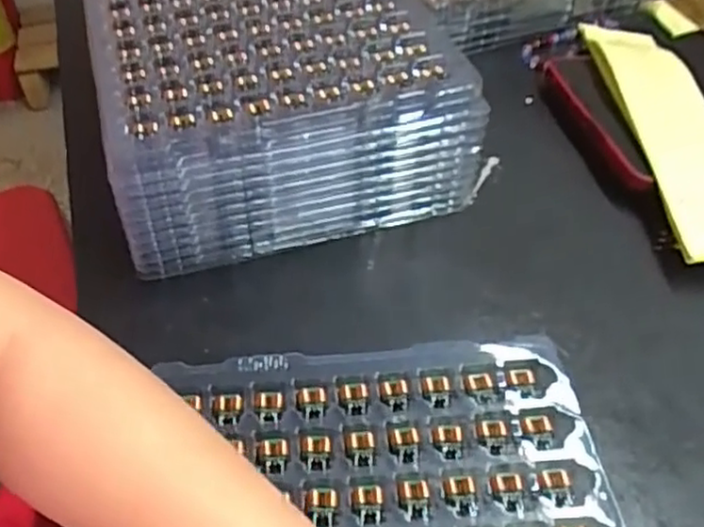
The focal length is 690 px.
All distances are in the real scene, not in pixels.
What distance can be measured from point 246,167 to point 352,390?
0.150m

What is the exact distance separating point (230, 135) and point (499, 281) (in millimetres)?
220

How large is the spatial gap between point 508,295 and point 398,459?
0.180 m

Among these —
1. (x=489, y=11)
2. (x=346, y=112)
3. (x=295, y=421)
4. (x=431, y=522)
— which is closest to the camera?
(x=431, y=522)

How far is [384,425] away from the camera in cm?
37.7

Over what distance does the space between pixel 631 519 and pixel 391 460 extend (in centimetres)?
12.2

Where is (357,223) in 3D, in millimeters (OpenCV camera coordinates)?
(3, -28, 489)

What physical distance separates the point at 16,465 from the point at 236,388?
139 mm

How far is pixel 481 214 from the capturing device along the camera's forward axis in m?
0.524

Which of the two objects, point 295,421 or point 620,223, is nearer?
point 295,421

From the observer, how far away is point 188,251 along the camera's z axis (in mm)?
456

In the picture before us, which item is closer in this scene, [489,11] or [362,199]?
[362,199]

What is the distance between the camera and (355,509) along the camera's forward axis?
1.126 ft

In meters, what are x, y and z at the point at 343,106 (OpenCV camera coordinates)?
(-0.007, -0.096, 0.433)

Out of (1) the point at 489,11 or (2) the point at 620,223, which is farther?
(1) the point at 489,11

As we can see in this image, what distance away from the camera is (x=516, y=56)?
0.644 metres

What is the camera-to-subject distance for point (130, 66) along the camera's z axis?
1.543 ft

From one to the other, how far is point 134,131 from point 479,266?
0.260m

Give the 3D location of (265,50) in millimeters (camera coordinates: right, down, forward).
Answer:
(-62, -148, 485)

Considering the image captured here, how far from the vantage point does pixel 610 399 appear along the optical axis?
410mm

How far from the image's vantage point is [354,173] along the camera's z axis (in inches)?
18.09

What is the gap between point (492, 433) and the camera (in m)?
0.375

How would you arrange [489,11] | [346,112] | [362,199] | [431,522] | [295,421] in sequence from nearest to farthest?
[431,522] → [295,421] → [346,112] → [362,199] → [489,11]
